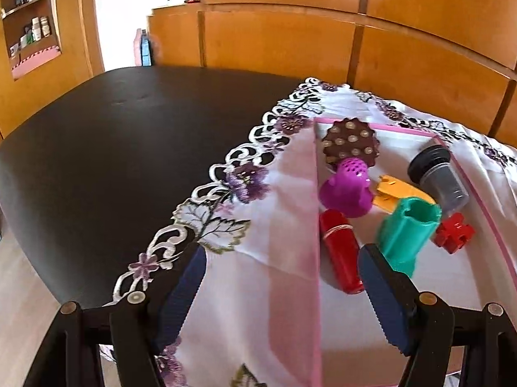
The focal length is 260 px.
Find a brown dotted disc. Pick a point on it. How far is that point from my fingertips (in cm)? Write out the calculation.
Where the fingertips would meet: pixel (280, 243), depth: about 13.1 cm
Brown dotted disc: pixel (350, 140), depth: about 25.6 cm
Ahead = object depth - fingertip depth = 25.6 - 13.1 = 12.5 cm
Right of the fingertips: about 7.2 cm
Down from the fingertips: about -7.3 cm
Distance = sqrt(ahead^2 + right^2 + down^2) = sqrt(12.5^2 + 7.2^2 + (-7.3)^2) = 16.2 cm
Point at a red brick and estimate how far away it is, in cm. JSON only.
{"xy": [454, 233], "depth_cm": 20.1}
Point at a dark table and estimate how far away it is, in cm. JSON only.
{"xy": [116, 153], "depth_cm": 30.7}
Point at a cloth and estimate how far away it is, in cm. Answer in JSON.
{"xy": [241, 261], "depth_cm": 19.6}
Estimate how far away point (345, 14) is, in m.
0.44
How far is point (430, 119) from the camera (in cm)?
43.2
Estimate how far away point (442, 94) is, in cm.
46.6
